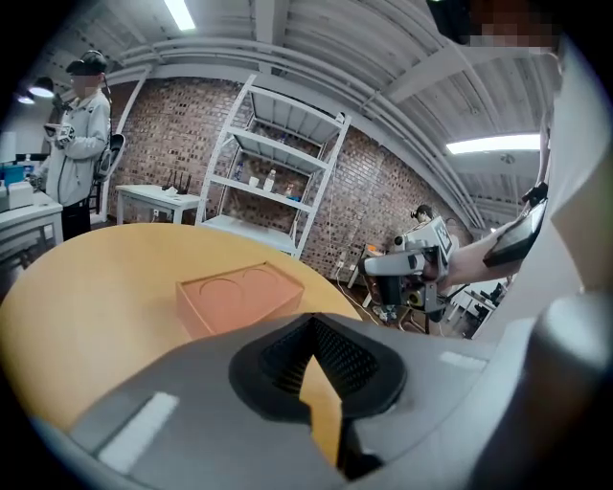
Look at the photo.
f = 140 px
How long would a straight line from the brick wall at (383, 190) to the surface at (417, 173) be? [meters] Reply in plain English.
Straight line: 0.95 meters.

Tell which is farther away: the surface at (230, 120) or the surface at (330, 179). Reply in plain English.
The more distant is the surface at (330, 179).

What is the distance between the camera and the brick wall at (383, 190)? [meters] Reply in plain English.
2.19 meters from the camera.

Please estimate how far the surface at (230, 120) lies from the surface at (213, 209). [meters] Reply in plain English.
approx 1.18 meters

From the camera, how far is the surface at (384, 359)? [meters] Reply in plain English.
0.05 meters.

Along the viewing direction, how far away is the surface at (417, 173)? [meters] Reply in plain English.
2.24 meters from the camera.

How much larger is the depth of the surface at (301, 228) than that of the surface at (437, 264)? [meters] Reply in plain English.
1.82 meters farther.

